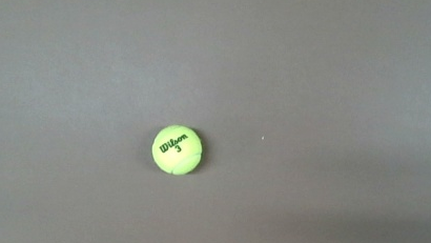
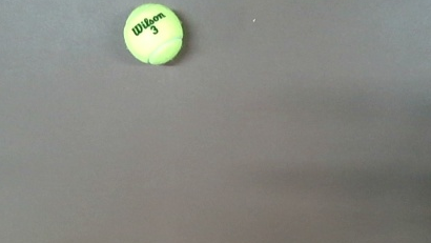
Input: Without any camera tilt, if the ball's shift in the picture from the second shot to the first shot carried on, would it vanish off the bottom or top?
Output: Bottom.
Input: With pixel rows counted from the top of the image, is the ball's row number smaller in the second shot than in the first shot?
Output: Yes.
